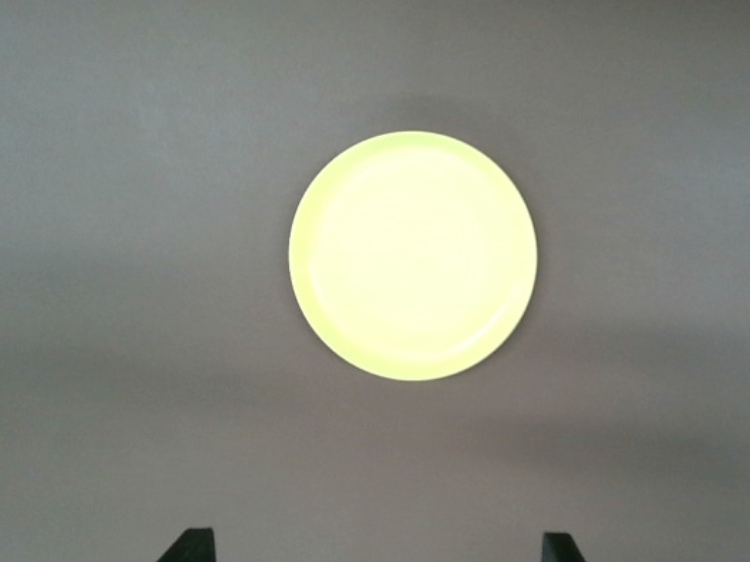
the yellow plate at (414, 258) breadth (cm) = 19
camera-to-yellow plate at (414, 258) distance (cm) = 43
